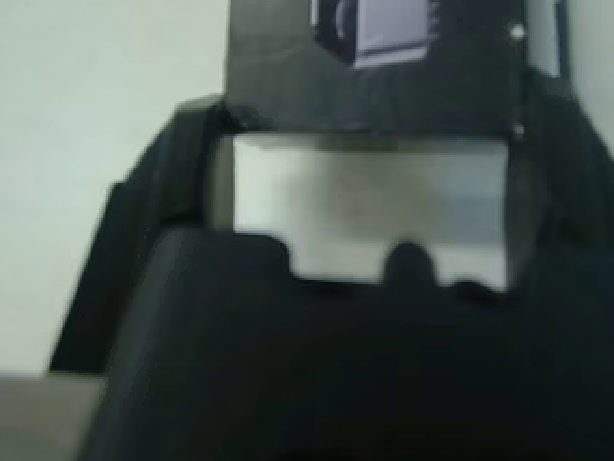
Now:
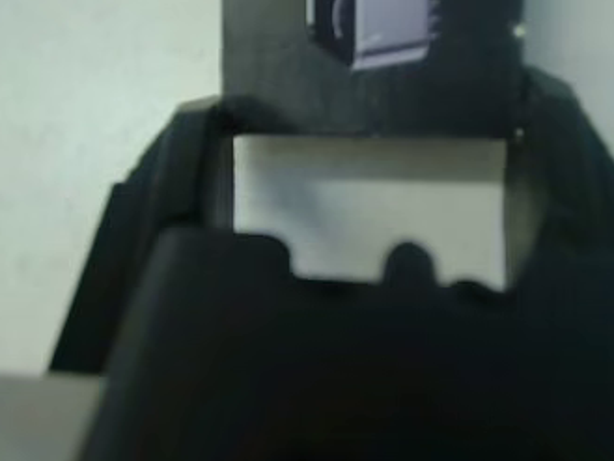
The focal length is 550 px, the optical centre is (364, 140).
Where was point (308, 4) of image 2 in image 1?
moved
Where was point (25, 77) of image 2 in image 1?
[140, 55]
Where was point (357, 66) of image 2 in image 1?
moved
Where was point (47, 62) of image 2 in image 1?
[162, 45]
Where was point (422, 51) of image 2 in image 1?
moved
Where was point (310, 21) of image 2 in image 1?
moved
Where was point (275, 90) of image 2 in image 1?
moved
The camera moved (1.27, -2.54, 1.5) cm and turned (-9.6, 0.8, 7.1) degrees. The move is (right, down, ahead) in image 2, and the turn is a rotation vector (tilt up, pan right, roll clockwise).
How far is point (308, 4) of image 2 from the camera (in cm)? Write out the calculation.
Match in image 1: it moved, so can't triangulate
Estimated depth ≈ 10.1 cm
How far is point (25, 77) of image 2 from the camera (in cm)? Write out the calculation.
Match in image 1: (140, 55)
Lens distortion: small
With the camera's turn undone = (140, 55) rotated by (9.6, -0.8, -7.1) degrees = (107, -13)
Disparity in y = -13 - 77 = -90 px
Pixels from centre = -13 - 140 = -153 px
Depth = (focal length * move down - pixels from centre * move ahead) / disparity = (550 * (-2.54) - (-153) * 1.5) / (-90) = (-1397 - (-229.5)) / (-90) = -1167.5 / (-90) = 13.0 cm
